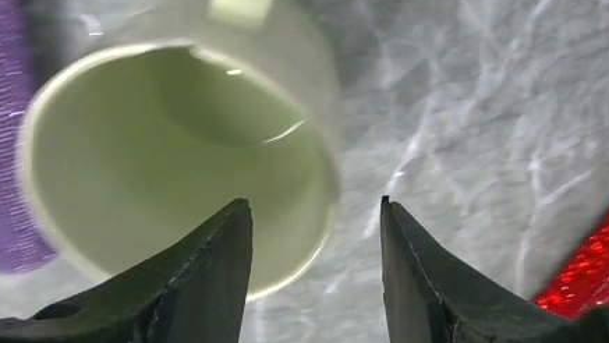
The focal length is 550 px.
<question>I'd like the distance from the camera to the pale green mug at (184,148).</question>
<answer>226 mm</answer>
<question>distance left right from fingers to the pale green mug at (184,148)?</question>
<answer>57 mm left</answer>
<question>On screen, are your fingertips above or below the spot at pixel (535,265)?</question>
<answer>above</answer>
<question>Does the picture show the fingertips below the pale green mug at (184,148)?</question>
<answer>yes</answer>
